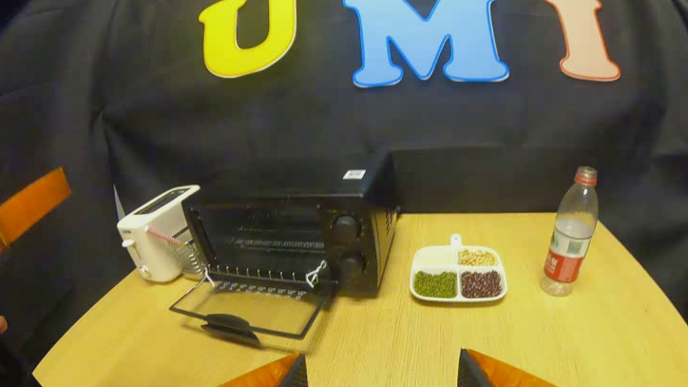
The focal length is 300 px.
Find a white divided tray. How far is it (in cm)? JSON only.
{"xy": [437, 260], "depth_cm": 52.8}
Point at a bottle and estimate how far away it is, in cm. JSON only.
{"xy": [577, 209], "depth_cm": 34.6}
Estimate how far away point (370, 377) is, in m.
0.33
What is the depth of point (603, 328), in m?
0.33
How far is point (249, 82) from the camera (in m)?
0.56
